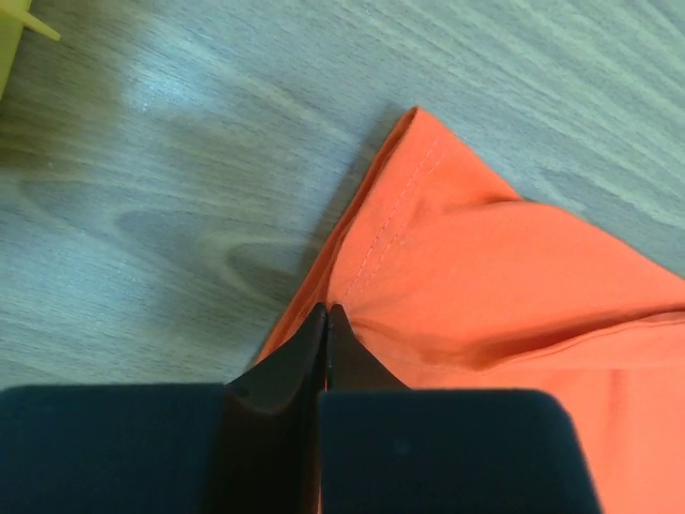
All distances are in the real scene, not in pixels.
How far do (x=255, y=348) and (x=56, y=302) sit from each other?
6.7 cm

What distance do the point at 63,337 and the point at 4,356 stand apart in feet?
0.06

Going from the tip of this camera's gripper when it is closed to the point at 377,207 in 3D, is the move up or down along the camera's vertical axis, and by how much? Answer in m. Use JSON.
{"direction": "up", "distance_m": 0.039}

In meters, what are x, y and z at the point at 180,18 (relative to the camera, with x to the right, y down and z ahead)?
(-0.049, -0.072, 0.123)

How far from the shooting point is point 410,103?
148mm

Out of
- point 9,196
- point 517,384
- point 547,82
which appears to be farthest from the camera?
point 517,384

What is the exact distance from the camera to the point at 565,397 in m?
0.21

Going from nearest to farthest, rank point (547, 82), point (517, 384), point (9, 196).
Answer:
point (9, 196) < point (547, 82) < point (517, 384)

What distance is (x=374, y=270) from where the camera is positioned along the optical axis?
15.8 centimetres

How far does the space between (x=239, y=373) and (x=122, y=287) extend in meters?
0.05

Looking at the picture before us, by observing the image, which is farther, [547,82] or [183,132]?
[547,82]

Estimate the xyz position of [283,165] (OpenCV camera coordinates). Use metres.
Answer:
(-0.021, -0.033, 0.142)

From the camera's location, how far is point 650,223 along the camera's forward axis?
0.19 metres

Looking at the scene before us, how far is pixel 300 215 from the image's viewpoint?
0.15 meters

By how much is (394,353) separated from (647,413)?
160 millimetres

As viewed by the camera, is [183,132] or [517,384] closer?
[183,132]

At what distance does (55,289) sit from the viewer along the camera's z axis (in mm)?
134

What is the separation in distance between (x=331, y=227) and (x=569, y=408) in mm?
158

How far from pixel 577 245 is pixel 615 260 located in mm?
24

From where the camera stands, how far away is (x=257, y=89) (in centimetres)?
13.4

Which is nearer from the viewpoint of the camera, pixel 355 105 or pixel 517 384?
pixel 355 105

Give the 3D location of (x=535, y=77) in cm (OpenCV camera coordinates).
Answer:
(7.2, -7.0, 15.8)

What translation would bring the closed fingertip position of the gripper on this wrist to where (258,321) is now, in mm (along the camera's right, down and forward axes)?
(-26, 3, 6)

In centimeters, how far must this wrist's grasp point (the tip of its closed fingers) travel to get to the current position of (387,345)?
3.6

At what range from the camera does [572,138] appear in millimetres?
169

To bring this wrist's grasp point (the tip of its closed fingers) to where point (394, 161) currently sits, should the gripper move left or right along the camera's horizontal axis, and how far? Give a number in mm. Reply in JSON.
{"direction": "right", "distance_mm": 24}

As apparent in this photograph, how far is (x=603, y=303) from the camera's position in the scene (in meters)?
0.19
